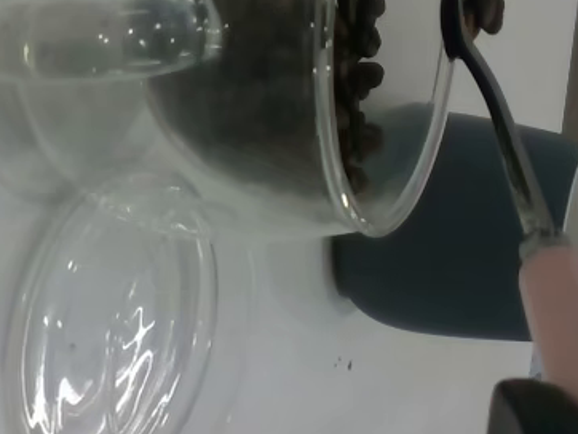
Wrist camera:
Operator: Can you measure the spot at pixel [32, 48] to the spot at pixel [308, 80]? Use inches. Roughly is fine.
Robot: ~2 inches
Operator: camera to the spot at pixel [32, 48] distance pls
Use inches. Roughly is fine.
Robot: Somewhere near 6 inches.
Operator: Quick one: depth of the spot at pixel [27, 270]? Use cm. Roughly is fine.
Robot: Close to 23 centimetres.
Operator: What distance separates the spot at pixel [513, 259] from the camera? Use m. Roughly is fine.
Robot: I'd estimate 0.36 metres.
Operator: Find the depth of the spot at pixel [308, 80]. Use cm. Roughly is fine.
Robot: Somewhere near 16 centimetres.
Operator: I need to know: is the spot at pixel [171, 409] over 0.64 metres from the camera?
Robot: no
